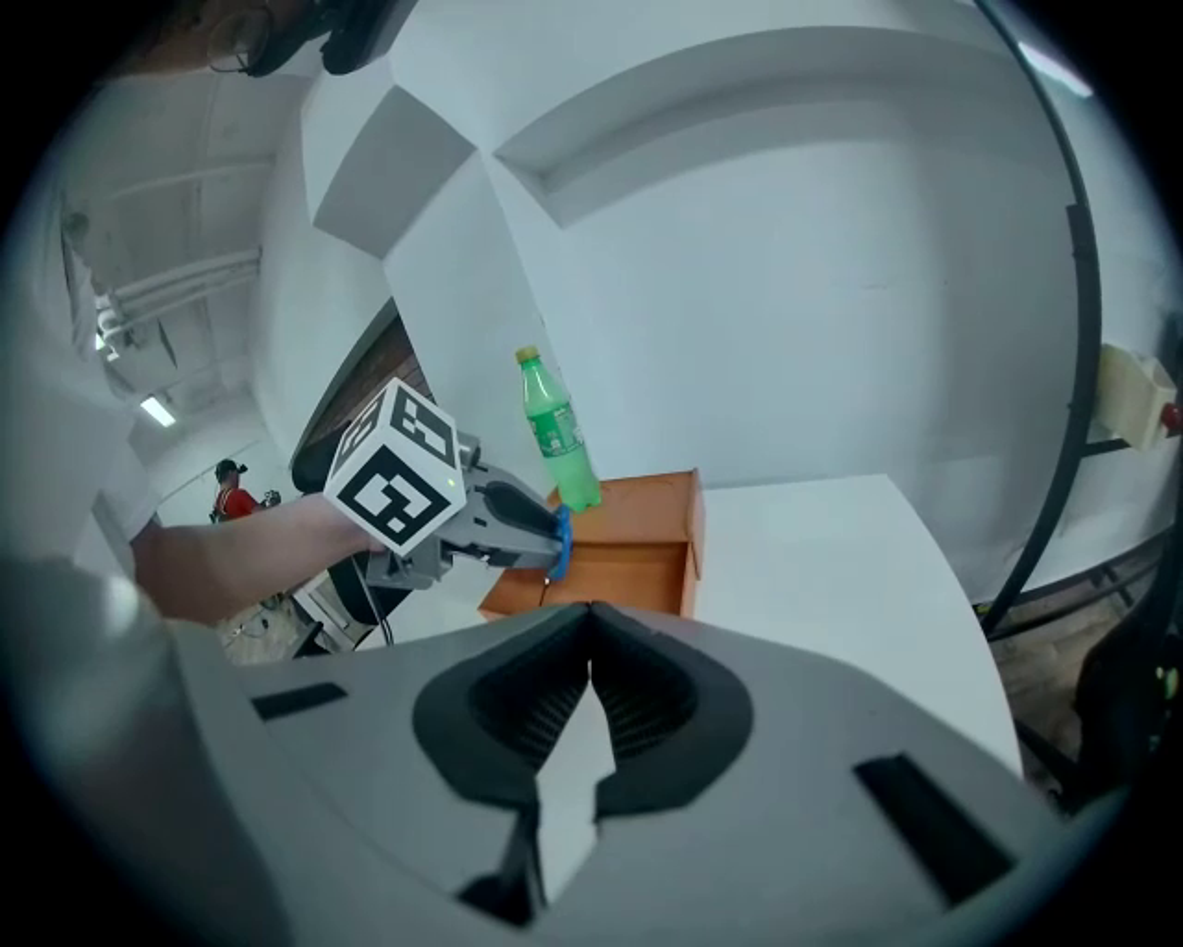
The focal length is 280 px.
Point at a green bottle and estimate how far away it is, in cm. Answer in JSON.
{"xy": [548, 405], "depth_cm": 34.4}
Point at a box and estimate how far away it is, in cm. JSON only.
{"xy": [638, 544], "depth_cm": 32.4}
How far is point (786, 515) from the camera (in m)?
0.34
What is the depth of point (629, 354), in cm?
58.8
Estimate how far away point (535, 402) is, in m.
0.35
